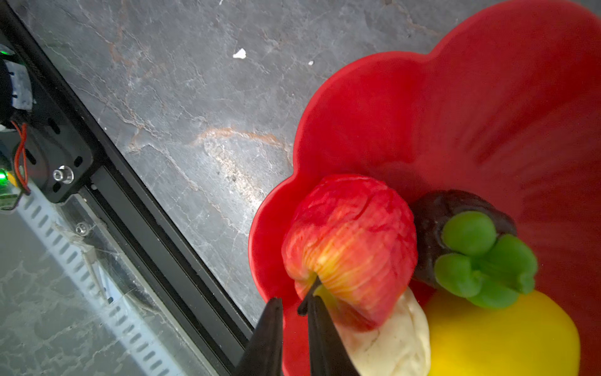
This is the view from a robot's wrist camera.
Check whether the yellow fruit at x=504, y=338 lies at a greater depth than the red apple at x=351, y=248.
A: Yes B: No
A
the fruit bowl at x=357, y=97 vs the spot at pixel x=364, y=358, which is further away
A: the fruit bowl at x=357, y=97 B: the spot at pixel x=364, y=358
A
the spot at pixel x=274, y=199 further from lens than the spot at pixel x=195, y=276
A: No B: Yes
A
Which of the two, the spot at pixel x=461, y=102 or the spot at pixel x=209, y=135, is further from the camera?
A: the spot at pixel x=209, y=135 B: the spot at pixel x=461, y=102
A
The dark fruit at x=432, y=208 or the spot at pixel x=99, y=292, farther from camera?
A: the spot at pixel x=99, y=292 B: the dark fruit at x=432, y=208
A
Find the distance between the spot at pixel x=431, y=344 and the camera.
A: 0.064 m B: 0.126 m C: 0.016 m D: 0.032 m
B
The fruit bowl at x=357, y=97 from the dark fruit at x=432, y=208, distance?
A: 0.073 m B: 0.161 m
A
